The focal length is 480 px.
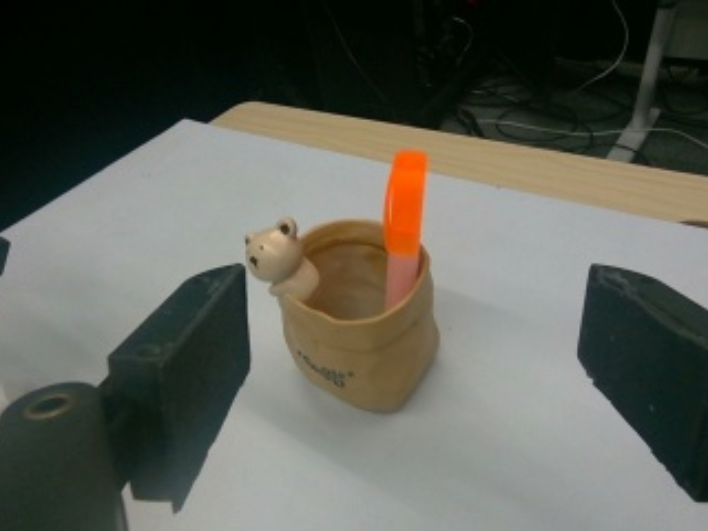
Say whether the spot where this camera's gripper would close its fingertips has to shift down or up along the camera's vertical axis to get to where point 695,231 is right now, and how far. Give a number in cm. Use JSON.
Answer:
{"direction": "up", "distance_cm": 2.9}

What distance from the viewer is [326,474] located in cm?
23.7

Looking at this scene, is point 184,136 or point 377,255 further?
point 184,136

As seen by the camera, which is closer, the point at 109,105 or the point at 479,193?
the point at 479,193

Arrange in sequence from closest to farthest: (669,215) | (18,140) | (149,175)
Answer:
(669,215) < (149,175) < (18,140)

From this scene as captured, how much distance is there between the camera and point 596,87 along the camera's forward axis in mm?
1724

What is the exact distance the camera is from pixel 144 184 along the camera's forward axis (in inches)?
19.02

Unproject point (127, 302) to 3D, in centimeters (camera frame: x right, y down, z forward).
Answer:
(-16.6, 2.7, 35.9)

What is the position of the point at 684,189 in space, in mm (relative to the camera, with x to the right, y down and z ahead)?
(263, -61, 370)

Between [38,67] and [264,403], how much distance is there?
0.781 metres

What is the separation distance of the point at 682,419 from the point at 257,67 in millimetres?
1490

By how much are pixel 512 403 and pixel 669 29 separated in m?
1.449

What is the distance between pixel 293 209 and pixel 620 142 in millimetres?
1356

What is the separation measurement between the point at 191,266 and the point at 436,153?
25.3 cm

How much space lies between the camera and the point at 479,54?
1.819 m

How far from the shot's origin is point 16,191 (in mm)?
778

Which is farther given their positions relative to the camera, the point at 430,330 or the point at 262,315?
the point at 262,315

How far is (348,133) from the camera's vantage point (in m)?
0.531

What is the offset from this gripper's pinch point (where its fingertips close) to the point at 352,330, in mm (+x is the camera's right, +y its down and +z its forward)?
(-13, 22, 95)

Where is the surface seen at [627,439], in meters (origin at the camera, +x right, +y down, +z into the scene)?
(0.129, 0.082, 0.221)

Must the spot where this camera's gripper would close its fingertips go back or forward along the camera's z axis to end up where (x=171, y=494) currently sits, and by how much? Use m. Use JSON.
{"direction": "back", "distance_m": 0.041}

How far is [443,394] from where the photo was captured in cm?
25.7

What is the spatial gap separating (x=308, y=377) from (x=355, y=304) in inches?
2.26

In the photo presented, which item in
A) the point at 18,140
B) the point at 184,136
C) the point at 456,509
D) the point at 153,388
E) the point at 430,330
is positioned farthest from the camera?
the point at 18,140

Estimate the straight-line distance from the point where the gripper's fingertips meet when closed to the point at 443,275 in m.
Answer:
0.214

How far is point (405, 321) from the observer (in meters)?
0.215

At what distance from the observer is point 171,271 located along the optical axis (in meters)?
0.377
